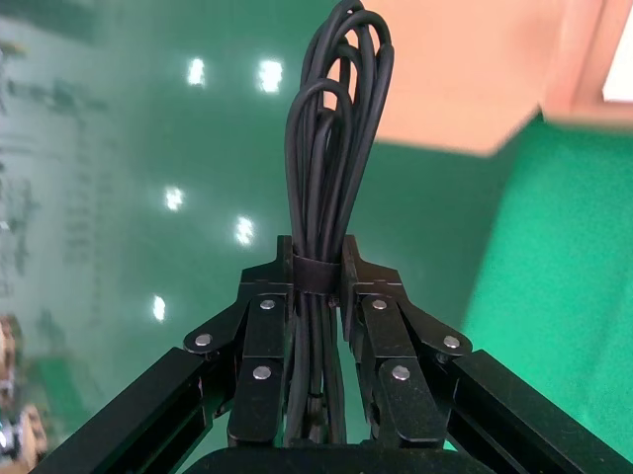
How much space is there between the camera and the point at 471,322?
0.429 m

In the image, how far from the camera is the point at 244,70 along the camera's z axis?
673 millimetres

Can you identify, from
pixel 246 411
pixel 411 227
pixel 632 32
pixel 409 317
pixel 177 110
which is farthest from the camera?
pixel 177 110

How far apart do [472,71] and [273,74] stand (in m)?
0.315

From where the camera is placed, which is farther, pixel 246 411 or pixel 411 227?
pixel 411 227

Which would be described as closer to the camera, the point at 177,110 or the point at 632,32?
the point at 632,32

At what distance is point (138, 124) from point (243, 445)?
1018 millimetres

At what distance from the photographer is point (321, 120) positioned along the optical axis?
146 millimetres

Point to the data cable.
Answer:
[333,128]

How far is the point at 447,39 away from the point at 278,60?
0.918 feet

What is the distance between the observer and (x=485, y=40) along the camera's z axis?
392 millimetres

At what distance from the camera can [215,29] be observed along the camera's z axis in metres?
0.728

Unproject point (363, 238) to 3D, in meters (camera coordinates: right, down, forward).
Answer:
(0.055, 0.002, 0.516)

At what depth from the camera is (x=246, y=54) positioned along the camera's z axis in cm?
66.8

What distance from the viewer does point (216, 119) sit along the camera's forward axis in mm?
735

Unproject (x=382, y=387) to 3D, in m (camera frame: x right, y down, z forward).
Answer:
(0.014, 0.032, 0.091)

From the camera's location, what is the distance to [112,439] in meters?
0.077

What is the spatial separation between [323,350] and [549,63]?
34.3 cm
